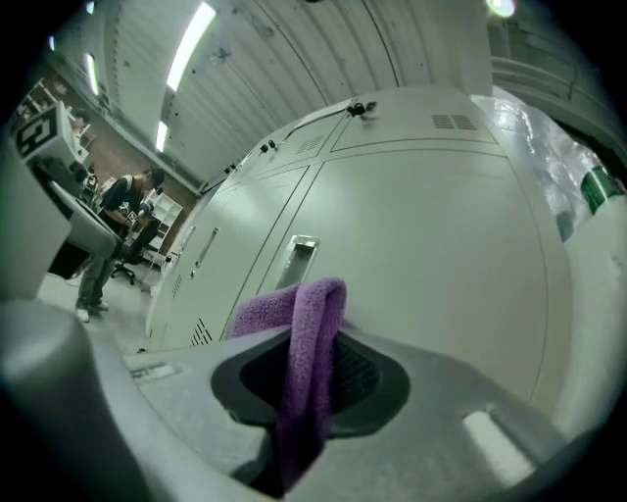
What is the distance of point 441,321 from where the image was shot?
0.07 metres

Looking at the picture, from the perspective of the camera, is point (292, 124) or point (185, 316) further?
point (292, 124)

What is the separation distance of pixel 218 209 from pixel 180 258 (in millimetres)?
248

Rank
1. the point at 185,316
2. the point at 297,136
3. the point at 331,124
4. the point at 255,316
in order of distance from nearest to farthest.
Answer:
the point at 255,316
the point at 185,316
the point at 331,124
the point at 297,136

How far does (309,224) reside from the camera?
0.17 meters

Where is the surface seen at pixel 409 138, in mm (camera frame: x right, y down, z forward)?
(138, -164, 162)

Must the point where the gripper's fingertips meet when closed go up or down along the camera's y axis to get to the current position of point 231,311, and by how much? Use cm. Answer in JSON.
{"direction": "down", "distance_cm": 2.5}

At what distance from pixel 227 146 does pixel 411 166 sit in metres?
3.30

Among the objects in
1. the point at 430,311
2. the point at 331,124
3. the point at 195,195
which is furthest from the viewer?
the point at 195,195

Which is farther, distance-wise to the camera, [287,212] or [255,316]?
[287,212]

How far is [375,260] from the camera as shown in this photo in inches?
4.58

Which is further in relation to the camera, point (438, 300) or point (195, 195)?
point (195, 195)

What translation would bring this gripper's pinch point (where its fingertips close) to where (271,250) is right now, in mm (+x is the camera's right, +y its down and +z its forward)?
(-46, -55, 78)

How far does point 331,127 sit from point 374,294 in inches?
15.42

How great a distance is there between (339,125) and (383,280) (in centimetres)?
37.8

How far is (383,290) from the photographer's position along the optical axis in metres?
0.10

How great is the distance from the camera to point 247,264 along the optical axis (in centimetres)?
19.9

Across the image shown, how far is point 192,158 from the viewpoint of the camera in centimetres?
276.4

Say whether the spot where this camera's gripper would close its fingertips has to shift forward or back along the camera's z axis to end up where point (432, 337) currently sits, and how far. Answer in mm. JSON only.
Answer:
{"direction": "back", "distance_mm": 34}

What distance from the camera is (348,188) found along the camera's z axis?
170mm

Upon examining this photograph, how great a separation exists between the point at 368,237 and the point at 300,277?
0.08 m

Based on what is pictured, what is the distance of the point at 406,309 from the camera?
0.09m

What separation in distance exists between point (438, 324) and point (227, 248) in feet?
1.00

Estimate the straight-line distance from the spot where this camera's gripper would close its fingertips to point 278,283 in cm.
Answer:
6.0

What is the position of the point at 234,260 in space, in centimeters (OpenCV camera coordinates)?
(-12.7, 1.4, 22.2)

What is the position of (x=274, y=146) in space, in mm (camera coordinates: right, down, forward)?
(-129, -349, 424)

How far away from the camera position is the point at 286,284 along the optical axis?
0.15 metres
